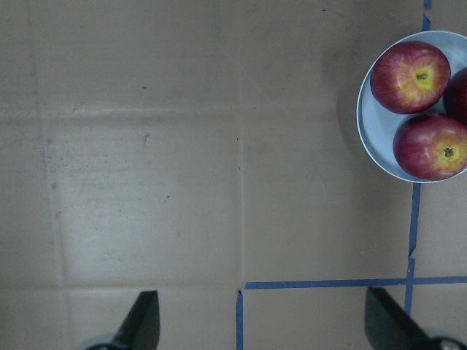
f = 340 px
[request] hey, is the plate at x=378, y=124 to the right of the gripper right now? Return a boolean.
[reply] True
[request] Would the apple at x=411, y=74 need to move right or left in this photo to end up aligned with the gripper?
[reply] Left.
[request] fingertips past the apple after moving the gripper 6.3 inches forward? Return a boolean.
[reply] False
